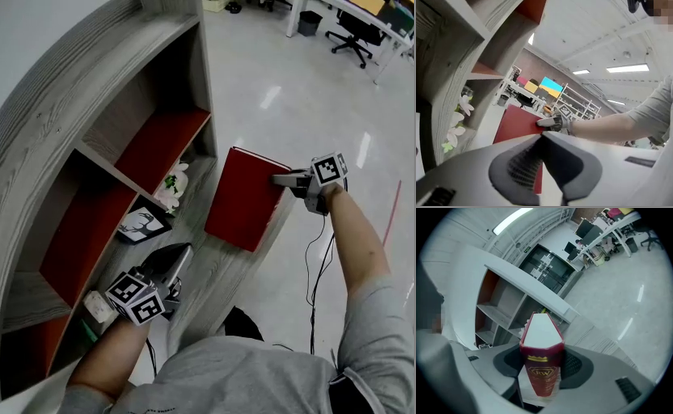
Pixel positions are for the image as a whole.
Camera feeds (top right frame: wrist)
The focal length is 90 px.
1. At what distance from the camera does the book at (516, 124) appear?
0.322 m
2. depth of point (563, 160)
0.078 m
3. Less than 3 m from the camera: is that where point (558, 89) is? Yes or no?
no
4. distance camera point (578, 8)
1.317 m
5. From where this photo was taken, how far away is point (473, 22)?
0.059 m
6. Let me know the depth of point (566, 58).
3.804 m
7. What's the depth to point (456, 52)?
0.089 m
